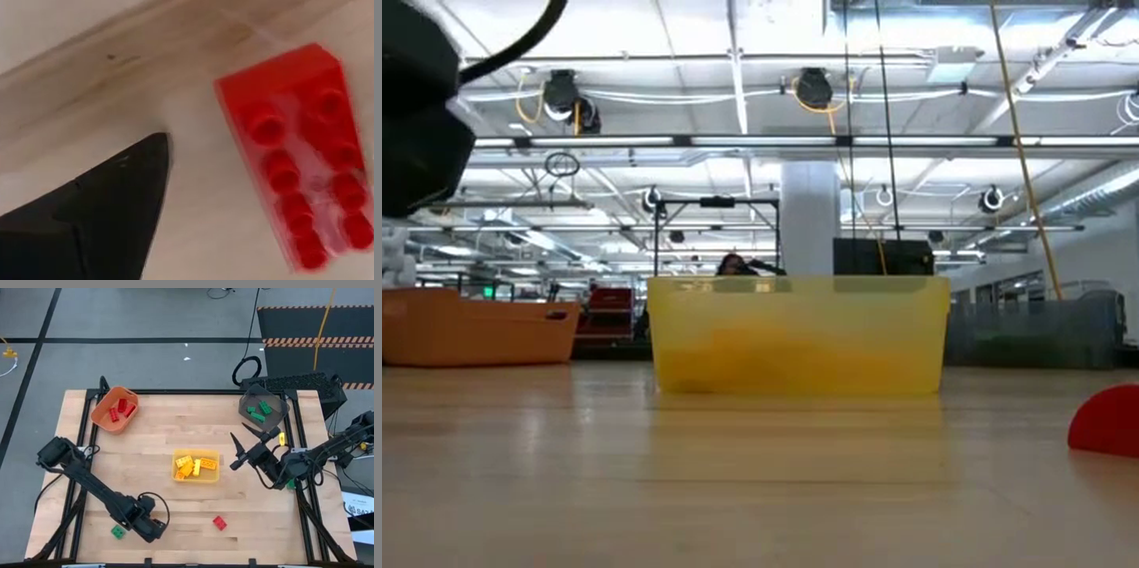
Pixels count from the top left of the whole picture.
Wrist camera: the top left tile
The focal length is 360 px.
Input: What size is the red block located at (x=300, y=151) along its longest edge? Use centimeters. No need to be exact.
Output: 6 cm
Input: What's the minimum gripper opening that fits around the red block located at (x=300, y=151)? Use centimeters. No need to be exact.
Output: 3 cm
